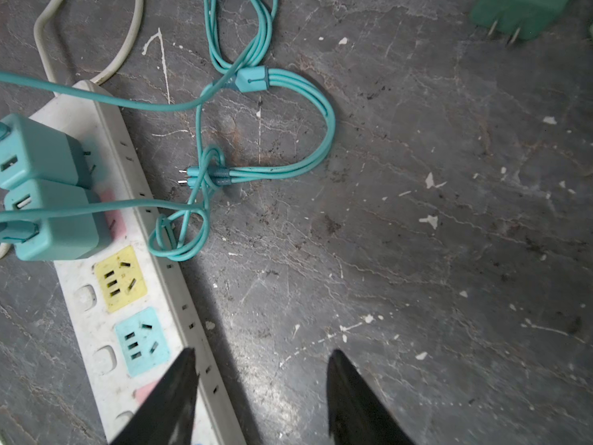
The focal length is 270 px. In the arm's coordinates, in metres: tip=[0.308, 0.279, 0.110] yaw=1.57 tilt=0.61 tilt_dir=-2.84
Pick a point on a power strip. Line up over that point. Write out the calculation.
Power strip: at (167, 288)
Spot straight below the gripper: (289, 299)
Gap right in the image ≈ -0.079 m
Gap up in the image ≈ 0.010 m
Image right, in the arm's axes = (cos(yaw), sin(yaw)) = (cos(1.57), sin(1.57)) = (0.001, 1.000)
Image up, in the arm's axes = (-sin(yaw), cos(yaw)) = (-1.000, 0.001)
Move = gap right * image right + gap up * image up = -0.079 * (0.001, 1.000) + 0.010 * (-1.000, 0.001) = (-0.010, -0.079) m
New position = tip + move = (0.308, 0.279) + (-0.010, -0.079) = (0.298, 0.200) m
Length of the move = sqrt((-0.010)^2 + (-0.079)^2) = 0.080 m
Lined up before the move (within 0.02 m)? 0.080 >= 0.02, so no
